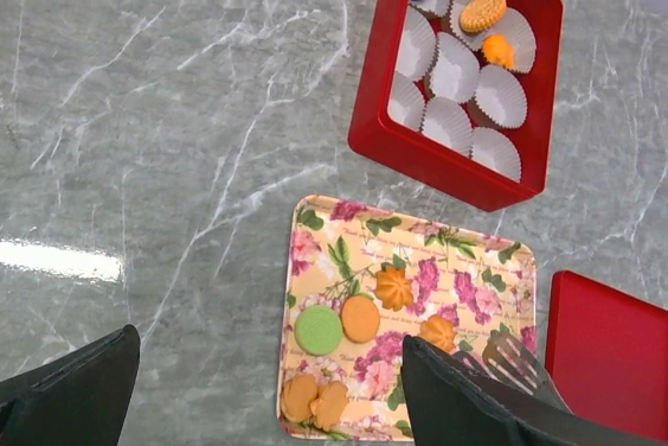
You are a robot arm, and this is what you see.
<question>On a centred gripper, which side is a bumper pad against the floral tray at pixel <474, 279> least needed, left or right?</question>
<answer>Left.</answer>
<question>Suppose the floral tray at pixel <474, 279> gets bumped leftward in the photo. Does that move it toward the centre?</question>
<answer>Yes.</answer>
